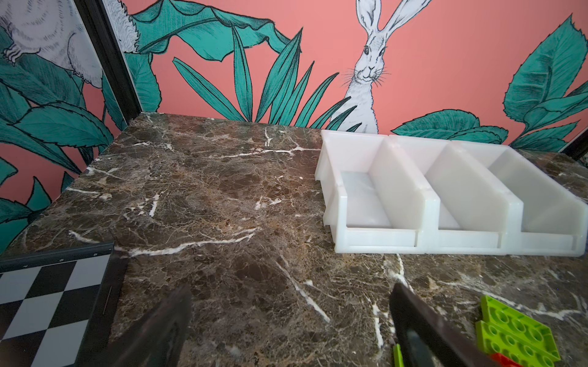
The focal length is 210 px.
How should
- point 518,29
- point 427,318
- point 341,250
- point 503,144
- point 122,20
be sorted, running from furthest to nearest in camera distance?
1. point 503,144
2. point 518,29
3. point 122,20
4. point 341,250
5. point 427,318

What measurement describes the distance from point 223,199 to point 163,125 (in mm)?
242

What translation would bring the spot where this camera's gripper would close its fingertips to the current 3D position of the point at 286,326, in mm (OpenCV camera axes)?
(-1, 95, 122)

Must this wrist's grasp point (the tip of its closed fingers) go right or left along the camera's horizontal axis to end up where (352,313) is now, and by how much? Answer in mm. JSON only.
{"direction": "right", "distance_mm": 72}

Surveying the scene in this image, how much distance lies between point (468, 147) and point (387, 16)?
0.281m

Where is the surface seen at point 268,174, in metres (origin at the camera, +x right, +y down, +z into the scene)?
(-0.036, -0.005, 0.373)

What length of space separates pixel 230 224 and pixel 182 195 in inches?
3.59

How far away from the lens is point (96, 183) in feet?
1.031

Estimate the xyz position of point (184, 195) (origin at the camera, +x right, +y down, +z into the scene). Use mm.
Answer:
(-160, 27, 318)

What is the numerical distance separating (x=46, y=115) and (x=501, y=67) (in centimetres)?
88.1

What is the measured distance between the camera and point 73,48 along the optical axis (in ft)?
1.156

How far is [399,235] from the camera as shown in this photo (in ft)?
0.854

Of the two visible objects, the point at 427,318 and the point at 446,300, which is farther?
the point at 446,300

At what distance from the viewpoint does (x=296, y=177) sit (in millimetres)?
377

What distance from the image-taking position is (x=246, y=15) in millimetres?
396

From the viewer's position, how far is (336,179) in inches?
10.39

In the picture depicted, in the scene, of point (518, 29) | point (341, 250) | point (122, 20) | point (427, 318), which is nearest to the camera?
point (427, 318)

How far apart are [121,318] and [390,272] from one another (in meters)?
0.305

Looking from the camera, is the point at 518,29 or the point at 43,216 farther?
the point at 518,29

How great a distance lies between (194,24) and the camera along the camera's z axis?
40.2 centimetres

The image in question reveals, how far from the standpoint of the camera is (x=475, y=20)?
41.1cm

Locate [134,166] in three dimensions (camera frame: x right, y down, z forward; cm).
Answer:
(-25.7, -1.6, 34.6)

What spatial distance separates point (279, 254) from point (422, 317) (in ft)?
0.692

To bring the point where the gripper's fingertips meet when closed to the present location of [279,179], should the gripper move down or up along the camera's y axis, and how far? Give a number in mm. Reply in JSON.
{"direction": "up", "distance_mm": 47}

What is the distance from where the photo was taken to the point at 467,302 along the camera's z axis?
0.255 m

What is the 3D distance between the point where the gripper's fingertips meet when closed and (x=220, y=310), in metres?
0.164

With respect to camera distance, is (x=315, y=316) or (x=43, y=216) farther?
(x=43, y=216)
